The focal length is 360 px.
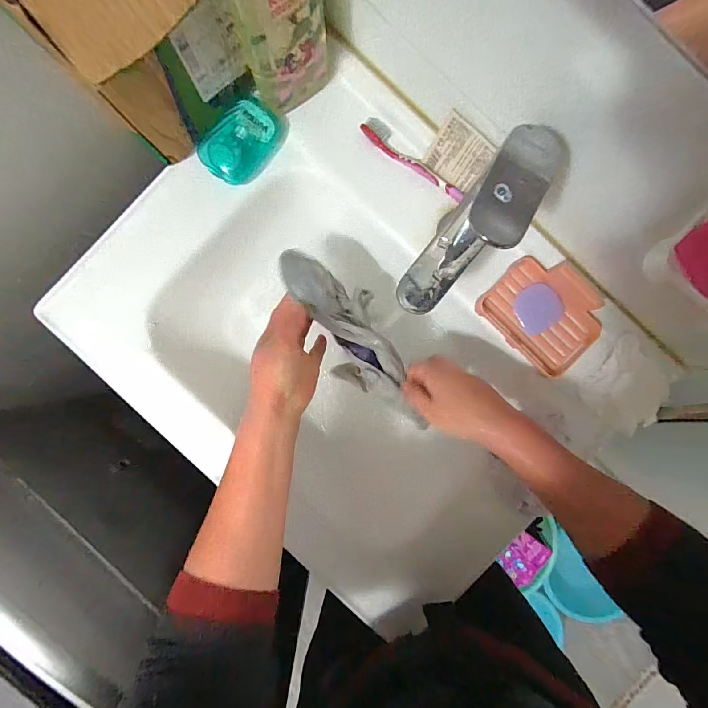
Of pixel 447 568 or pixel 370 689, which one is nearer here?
pixel 370 689

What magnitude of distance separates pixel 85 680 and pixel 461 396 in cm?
44.5

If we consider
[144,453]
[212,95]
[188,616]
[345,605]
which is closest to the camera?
[188,616]

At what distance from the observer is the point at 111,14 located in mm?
227

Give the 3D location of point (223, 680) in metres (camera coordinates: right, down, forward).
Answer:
(-0.102, 0.254, 0.277)

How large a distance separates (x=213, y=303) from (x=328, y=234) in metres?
0.179

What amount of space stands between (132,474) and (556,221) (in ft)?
2.187

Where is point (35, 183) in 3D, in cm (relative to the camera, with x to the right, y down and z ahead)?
(-45.0, -24.2, 50.5)

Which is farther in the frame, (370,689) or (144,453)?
(144,453)

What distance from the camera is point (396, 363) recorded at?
42.5 cm

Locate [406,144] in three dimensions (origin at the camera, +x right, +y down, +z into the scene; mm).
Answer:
(60, -240, 408)

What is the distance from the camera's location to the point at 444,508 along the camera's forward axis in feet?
1.472

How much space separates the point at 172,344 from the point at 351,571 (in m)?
0.359

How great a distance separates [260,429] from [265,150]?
12.24 inches

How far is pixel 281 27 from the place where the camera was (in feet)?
1.010

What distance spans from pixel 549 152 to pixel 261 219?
0.325 meters

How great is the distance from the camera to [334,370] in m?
0.484

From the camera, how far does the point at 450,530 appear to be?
0.439 meters

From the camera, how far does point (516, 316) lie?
41.8 cm

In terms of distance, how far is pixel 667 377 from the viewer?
1.289ft

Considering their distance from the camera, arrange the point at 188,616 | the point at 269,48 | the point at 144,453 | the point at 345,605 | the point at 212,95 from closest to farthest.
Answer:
the point at 188,616 < the point at 269,48 < the point at 212,95 < the point at 345,605 < the point at 144,453

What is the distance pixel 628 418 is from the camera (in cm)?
39.7

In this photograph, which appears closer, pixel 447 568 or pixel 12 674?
pixel 12 674
